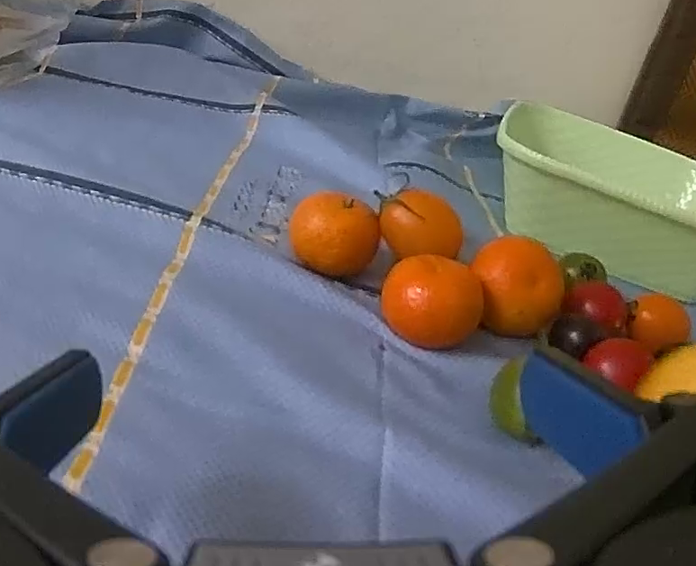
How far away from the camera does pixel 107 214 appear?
0.863 ft

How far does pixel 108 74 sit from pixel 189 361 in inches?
10.83

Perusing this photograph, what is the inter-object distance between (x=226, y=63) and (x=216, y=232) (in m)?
0.248

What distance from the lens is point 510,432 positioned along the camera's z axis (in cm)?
21.6

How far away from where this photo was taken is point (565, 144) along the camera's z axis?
1.557ft

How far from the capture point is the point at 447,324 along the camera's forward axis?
23.9 centimetres

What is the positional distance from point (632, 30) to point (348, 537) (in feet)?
1.575

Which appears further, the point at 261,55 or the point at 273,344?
the point at 261,55

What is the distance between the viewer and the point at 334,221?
264 millimetres

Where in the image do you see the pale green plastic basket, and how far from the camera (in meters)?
[628, 202], 0.321 meters

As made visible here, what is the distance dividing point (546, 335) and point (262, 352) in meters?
0.120

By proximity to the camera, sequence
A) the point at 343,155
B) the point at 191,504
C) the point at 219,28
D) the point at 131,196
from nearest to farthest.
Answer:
the point at 191,504
the point at 131,196
the point at 343,155
the point at 219,28

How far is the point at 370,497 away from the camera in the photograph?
0.181 metres

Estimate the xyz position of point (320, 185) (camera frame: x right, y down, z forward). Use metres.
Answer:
(-0.015, -0.052, 0.353)

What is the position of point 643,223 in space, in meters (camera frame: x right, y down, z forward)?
(0.155, -0.028, 0.328)

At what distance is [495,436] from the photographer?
0.216 m

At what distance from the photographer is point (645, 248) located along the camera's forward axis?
0.337 meters

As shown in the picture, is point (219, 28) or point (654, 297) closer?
point (654, 297)
